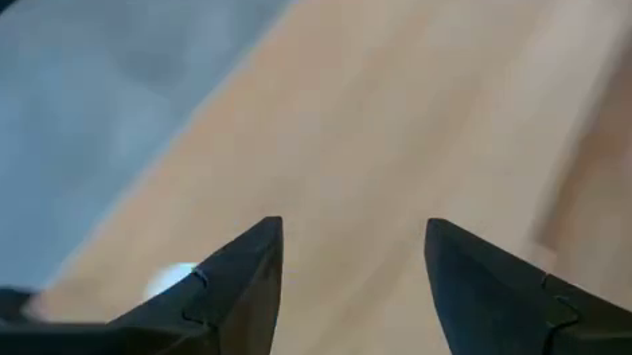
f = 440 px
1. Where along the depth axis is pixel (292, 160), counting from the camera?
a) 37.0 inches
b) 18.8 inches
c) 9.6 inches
c
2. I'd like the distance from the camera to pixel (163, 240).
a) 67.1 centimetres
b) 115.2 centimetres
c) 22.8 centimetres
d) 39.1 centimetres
c
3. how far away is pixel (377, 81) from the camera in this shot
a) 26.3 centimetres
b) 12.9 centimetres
a
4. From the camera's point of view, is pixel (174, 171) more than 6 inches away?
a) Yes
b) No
a
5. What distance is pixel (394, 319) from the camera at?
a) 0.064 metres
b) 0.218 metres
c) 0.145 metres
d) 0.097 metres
b
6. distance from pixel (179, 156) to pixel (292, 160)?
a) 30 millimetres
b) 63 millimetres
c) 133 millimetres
b
